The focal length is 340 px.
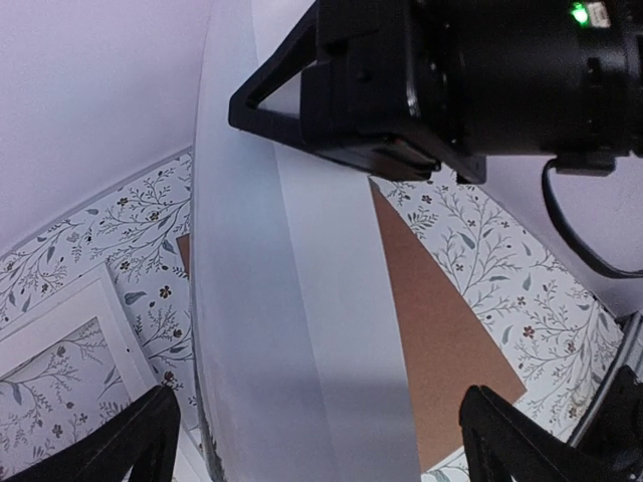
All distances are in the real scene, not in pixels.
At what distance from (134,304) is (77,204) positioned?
0.24m

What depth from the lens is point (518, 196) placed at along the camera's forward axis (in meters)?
0.49

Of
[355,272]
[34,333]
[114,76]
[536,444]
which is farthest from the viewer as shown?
[114,76]

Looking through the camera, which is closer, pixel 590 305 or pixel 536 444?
pixel 536 444

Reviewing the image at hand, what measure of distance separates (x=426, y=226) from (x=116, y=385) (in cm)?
46.2

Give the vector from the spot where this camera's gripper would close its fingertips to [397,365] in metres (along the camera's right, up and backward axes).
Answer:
(0.027, 0.006, -0.019)

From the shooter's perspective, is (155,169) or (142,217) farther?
(155,169)

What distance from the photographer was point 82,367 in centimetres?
33.6

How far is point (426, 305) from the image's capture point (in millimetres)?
405

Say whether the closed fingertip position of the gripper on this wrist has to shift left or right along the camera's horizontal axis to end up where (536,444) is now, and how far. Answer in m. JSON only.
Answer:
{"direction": "right", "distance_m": 0.048}

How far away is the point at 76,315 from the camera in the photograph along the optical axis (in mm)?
366

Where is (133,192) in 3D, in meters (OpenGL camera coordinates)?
(-0.303, 0.072, -0.501)

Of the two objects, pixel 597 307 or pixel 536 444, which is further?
pixel 597 307

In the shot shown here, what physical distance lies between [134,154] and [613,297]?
2.717 ft

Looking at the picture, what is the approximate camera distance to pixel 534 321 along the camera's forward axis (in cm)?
39.1

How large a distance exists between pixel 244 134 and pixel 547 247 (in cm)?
50.9

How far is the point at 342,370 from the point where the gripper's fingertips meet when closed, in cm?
2.5

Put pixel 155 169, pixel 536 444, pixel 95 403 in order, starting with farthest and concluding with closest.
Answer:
pixel 155 169 > pixel 95 403 > pixel 536 444

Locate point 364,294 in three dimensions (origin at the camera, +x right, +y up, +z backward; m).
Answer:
(0.016, -0.020, -0.117)

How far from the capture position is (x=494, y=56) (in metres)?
0.07

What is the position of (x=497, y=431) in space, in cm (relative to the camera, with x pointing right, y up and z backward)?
(4.6, -5.0, -7.0)

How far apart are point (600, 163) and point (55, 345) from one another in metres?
0.53

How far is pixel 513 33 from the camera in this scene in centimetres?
6.0

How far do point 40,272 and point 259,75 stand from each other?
50.5 cm

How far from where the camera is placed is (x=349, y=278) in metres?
0.12

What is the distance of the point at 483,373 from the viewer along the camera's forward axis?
1.154 ft

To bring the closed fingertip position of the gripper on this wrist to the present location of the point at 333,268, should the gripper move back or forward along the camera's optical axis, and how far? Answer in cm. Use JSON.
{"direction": "forward", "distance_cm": 2.7}
